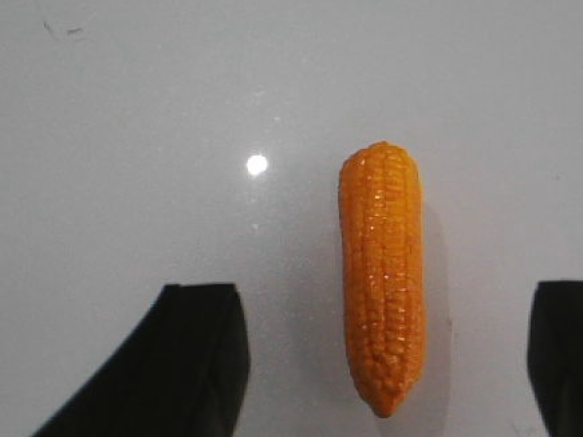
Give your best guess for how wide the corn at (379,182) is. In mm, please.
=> 37 mm
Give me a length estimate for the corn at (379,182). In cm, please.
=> 13.4 cm
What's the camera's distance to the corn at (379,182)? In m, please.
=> 0.339 m
